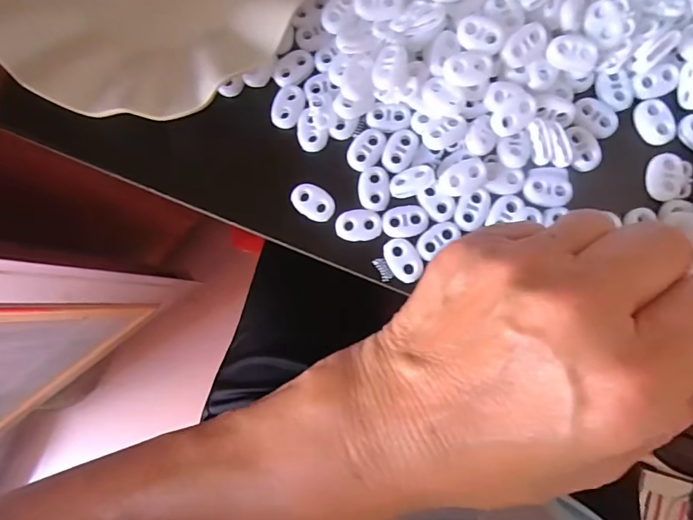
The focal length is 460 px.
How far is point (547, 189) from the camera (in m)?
0.220
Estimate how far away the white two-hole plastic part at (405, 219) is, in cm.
22.5
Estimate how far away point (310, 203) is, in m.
0.227
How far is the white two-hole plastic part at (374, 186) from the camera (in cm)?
22.9
